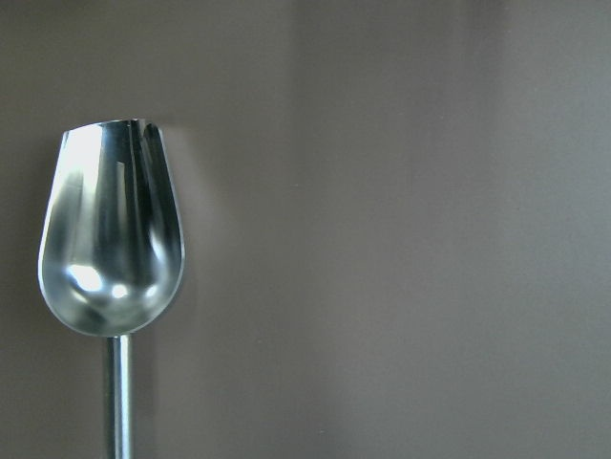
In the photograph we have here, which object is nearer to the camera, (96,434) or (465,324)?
(465,324)

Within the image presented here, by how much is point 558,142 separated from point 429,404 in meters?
0.201

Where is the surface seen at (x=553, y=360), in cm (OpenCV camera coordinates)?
(17.0, 9.2, 30.5)

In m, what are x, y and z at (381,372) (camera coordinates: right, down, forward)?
(0.053, 0.103, 0.315)

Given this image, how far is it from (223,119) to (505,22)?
20.1cm

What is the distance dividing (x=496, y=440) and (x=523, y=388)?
0.136 feet

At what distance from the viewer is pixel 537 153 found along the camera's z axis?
0.976 ft

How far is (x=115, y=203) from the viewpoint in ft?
0.993

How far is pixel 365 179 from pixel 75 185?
20.0 centimetres

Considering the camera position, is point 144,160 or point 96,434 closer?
point 144,160

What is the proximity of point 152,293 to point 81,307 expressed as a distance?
4.6cm

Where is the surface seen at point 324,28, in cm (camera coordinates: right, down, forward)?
(1.2, -13.7, 30.3)

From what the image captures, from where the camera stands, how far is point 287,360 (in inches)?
12.57

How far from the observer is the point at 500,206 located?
30.1 cm

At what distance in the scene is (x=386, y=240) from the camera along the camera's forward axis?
1.013 feet

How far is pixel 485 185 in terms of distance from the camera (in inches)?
11.87

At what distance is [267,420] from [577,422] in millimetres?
217

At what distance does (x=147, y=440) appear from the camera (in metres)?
0.331

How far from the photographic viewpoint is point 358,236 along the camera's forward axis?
310 mm

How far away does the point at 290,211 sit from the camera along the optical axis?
31.3 centimetres
